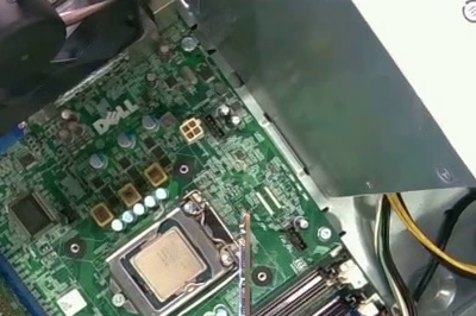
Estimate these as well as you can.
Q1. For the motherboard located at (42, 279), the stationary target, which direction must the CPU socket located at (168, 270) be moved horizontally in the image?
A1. Left.

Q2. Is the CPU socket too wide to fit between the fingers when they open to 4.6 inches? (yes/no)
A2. No.

